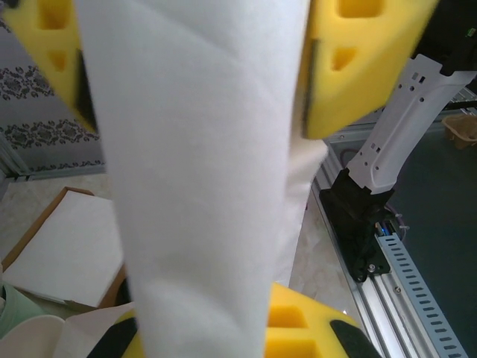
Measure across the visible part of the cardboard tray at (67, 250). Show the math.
Physical size ≈ 22.2 cm
Edges: (52, 301), (89, 191)
Size in the image = √((89 - 52)² + (301 - 191)²) = 116 px
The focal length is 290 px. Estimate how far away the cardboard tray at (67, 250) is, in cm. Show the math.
Depth = focal length × physical size / size in the image = 290 × 22.2 / 116 = 55.5 cm
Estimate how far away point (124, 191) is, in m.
0.05
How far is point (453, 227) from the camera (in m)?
0.57
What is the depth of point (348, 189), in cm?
47.8
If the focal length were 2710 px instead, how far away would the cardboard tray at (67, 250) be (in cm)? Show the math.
Depth = focal length × physical size / size in the image = 2710 × 22.2 / 116 = 518.6 cm
